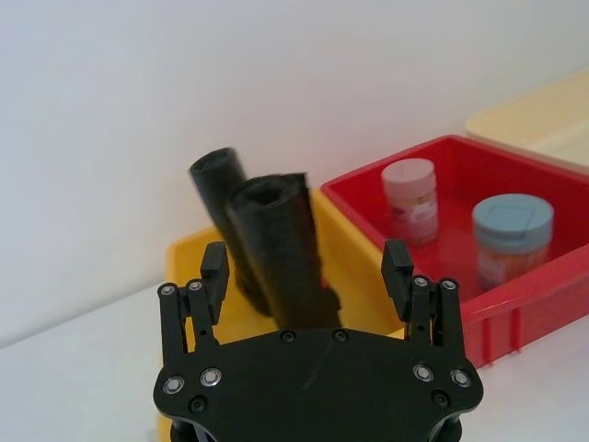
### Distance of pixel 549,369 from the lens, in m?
It's roughly 0.261 m from the lens.

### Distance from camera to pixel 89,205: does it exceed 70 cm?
Nope.

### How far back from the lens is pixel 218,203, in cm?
I'd estimate 29.9 cm.

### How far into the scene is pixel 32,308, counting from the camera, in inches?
The depth is 16.0 in.

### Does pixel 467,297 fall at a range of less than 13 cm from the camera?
Nope.

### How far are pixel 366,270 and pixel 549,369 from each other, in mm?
About 152 mm.

